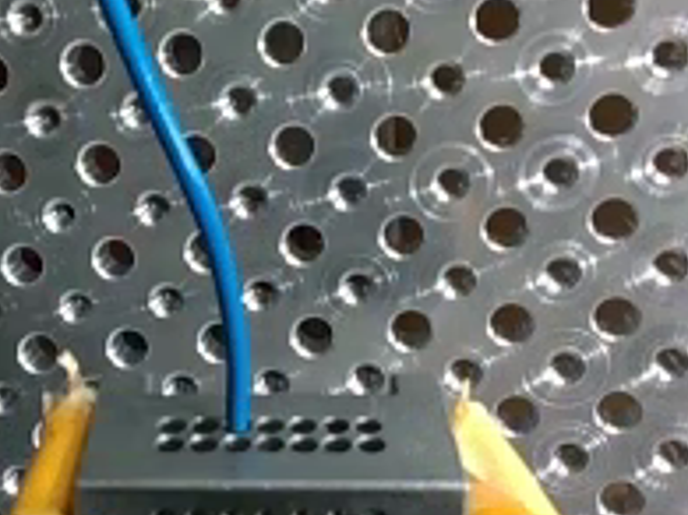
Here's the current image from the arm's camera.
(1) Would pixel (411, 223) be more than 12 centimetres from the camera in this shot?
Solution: yes
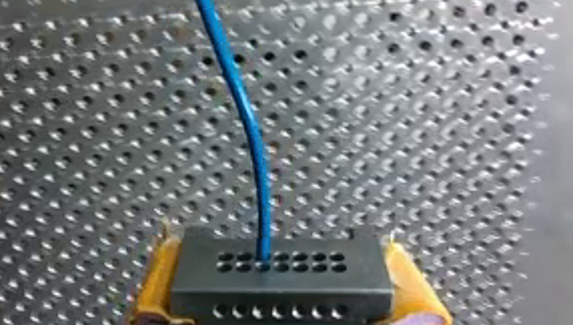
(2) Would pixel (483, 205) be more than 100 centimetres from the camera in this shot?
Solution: no
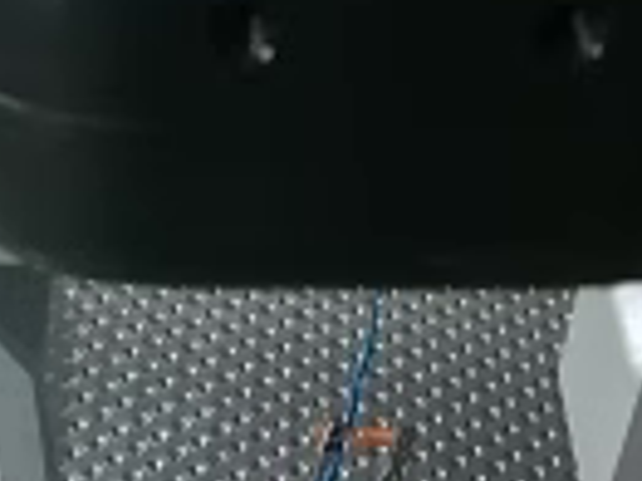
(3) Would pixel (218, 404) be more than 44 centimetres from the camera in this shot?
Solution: yes
